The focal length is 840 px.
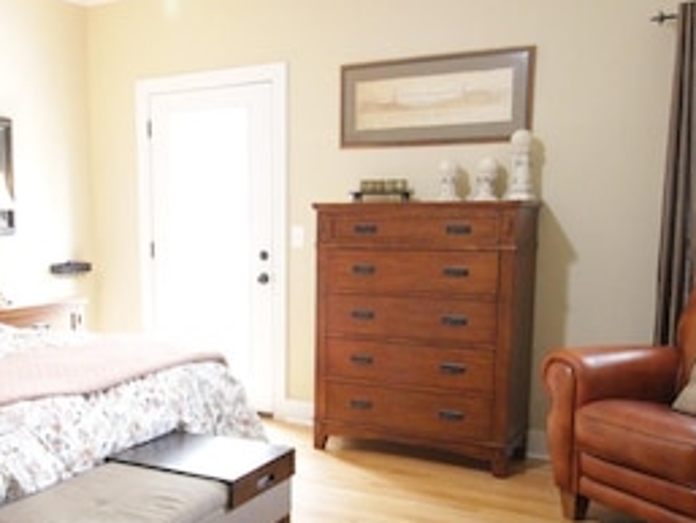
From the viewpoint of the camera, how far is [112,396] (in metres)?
2.84

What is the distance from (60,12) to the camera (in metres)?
5.31

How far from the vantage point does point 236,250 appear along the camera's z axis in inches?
205

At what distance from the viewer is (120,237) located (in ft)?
18.1

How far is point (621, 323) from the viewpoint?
4375mm

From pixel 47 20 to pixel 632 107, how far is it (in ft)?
11.1

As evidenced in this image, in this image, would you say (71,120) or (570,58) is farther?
(71,120)

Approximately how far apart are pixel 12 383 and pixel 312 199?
8.67 feet

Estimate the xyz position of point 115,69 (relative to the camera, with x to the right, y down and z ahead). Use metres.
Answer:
(-1.54, -1.25, 5.46)

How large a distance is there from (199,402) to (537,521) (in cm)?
150

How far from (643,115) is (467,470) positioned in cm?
185

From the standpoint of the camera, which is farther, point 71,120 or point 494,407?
point 71,120

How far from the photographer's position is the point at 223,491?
254 cm

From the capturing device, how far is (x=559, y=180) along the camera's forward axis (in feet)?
14.6

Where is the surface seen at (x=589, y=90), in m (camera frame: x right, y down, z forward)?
(1.10, -0.79, 4.38)

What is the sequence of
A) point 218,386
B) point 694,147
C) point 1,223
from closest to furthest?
1. point 218,386
2. point 694,147
3. point 1,223

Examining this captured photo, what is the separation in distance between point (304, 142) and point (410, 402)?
1651 mm

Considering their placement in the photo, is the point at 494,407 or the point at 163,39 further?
the point at 163,39

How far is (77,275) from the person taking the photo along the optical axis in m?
5.43

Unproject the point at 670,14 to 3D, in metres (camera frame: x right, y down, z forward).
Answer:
(1.38, -1.07, 4.21)

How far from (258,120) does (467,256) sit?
5.38 feet

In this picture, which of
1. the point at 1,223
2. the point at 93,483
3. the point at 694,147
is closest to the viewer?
the point at 93,483

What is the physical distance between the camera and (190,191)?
17.3 feet
